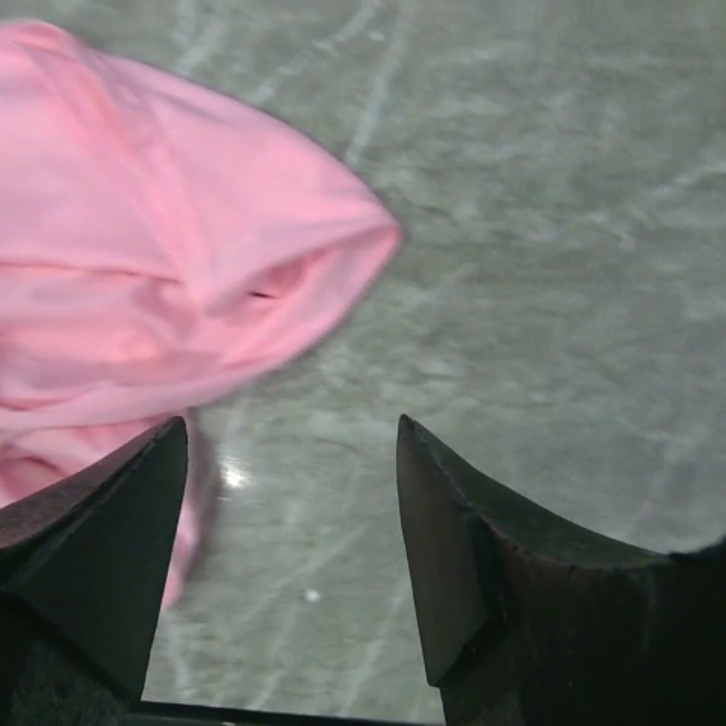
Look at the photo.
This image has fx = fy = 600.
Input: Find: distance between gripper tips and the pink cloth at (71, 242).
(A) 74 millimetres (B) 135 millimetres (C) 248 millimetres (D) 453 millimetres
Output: C
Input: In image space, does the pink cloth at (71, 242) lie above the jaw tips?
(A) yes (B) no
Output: A
